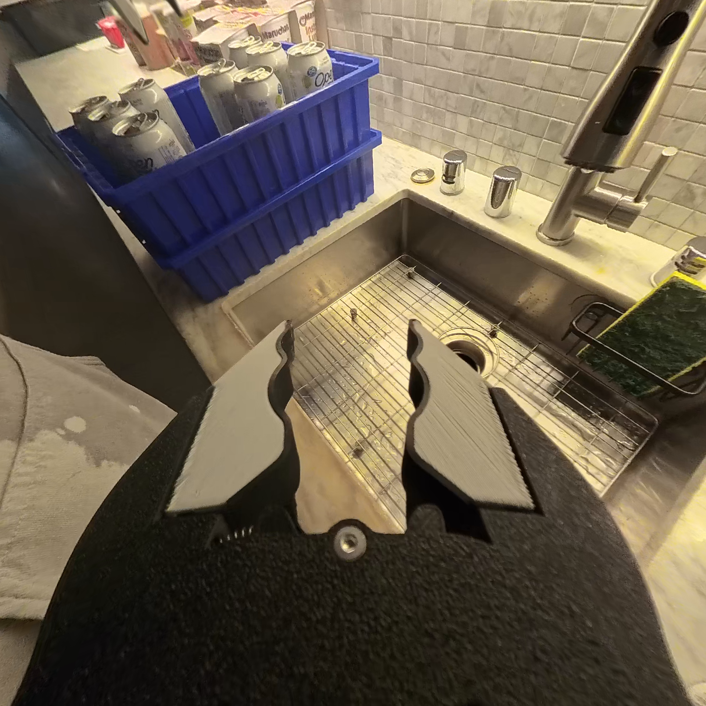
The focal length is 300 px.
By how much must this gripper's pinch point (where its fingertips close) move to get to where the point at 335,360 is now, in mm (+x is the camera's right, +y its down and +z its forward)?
(-35, 30, 450)

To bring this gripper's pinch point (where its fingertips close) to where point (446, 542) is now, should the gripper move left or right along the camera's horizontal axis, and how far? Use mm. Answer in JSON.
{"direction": "right", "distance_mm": 16}

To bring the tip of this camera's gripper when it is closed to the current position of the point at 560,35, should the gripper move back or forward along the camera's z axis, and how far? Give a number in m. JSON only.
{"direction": "forward", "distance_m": 0.230}

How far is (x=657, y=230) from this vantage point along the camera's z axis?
0.43m

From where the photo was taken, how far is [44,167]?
298.6 cm

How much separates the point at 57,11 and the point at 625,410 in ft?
10.24

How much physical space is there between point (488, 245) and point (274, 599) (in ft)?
1.91

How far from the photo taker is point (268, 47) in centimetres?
44.0

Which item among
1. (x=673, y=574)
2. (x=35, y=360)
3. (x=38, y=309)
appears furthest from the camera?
(x=38, y=309)

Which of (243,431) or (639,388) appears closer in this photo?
(243,431)

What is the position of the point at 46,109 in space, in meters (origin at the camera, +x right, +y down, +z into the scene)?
(-1.209, -0.961, 1.168)

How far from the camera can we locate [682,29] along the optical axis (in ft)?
0.50

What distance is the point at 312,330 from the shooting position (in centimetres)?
63.8

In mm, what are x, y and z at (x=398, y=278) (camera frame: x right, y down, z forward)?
(105, -173, 691)

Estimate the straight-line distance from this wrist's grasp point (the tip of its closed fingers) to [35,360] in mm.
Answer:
212

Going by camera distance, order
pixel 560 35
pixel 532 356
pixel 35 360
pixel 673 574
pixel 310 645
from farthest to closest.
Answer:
pixel 532 356, pixel 560 35, pixel 673 574, pixel 35 360, pixel 310 645

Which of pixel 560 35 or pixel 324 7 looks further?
pixel 324 7

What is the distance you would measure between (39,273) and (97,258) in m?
0.41

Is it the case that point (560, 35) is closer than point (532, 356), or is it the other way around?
point (560, 35)

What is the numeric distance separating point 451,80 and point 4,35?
2.93 metres

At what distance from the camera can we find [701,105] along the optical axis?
331 mm

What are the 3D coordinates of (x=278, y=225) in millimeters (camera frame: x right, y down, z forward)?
(-120, -206, 481)

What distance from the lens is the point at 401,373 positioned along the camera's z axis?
0.57m

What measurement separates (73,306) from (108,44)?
1.49 meters

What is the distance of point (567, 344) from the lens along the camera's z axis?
0.51 m

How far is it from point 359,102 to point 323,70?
6.4 centimetres

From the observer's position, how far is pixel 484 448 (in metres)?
0.07
